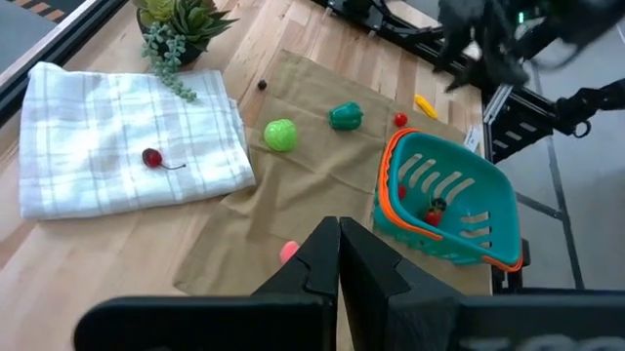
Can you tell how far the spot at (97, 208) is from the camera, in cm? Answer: The depth is 34.6cm.
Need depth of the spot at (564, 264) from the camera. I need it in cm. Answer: 190.2cm or so.
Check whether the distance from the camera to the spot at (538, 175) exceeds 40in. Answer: yes
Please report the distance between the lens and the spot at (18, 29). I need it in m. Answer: I'd estimate 1.302m.
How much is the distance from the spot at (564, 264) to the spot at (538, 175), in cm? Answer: 62.4cm
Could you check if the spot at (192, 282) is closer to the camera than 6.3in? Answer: no
